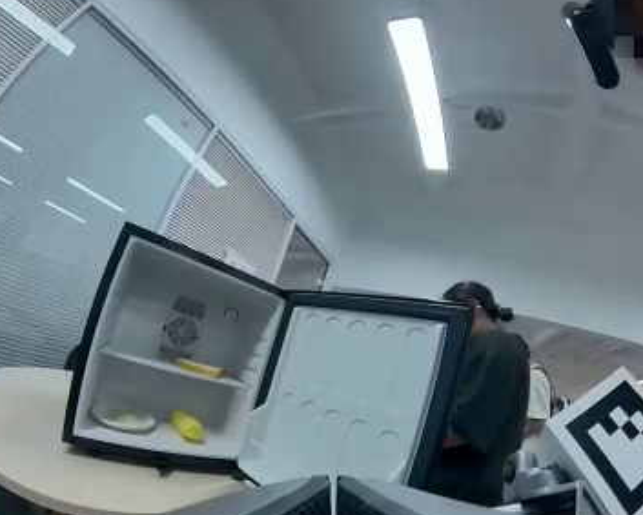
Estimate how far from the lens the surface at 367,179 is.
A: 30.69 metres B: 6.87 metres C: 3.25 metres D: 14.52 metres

C

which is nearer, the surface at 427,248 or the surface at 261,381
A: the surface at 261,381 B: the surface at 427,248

A

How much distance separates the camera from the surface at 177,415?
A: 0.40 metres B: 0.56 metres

B

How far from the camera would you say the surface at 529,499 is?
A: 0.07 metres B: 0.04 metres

A

